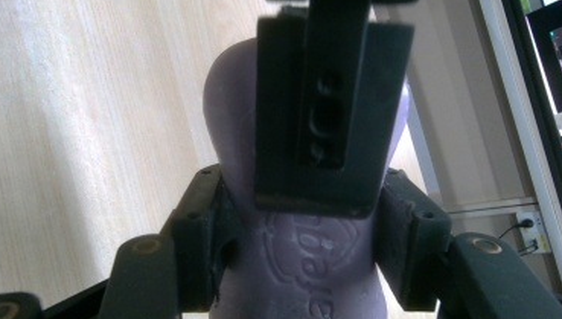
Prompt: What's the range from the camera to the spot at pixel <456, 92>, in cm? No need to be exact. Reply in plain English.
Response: Judging by eye, the spot at pixel <456, 92> is 96 cm from the camera.

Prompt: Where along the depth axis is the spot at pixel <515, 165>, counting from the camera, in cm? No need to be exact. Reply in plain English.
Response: Seen from the camera, the spot at pixel <515, 165> lies at a depth of 87 cm.

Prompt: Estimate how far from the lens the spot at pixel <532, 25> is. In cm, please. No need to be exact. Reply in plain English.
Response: Looking through the camera, the spot at pixel <532, 25> is about 86 cm away.

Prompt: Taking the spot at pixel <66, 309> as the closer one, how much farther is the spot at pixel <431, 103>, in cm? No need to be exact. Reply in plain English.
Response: The spot at pixel <431, 103> is farther from the camera than the spot at pixel <66, 309> by 95 cm.

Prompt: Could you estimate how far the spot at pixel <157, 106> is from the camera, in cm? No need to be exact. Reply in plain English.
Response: The camera sees the spot at pixel <157, 106> at a depth of 20 cm.

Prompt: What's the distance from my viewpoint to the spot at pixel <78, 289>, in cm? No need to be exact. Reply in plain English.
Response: The distance from the camera to the spot at pixel <78, 289> is 15 cm.

